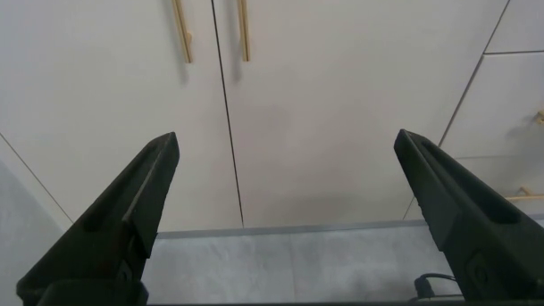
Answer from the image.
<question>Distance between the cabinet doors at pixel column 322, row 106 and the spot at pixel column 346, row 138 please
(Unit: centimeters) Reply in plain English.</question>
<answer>The Euclidean distance from the cabinet doors at pixel column 322, row 106 to the spot at pixel column 346, row 138 measures 8.4 cm.</answer>
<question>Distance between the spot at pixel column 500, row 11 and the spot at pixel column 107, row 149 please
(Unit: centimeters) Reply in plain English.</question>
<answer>The Euclidean distance from the spot at pixel column 500, row 11 to the spot at pixel column 107, row 149 measures 62.6 cm.</answer>
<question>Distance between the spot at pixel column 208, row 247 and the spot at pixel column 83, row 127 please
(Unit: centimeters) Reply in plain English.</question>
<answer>The Euclidean distance from the spot at pixel column 208, row 247 to the spot at pixel column 83, row 127 measures 43.2 cm.</answer>
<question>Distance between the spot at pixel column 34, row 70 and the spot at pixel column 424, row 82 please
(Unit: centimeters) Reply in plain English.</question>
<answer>The Euclidean distance from the spot at pixel column 34, row 70 to the spot at pixel column 424, row 82 measures 57.2 cm.</answer>
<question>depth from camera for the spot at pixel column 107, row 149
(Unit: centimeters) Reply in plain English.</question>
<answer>The z-distance from the camera to the spot at pixel column 107, row 149 is 50.6 cm.</answer>
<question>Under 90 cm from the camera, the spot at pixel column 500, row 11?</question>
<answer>yes</answer>
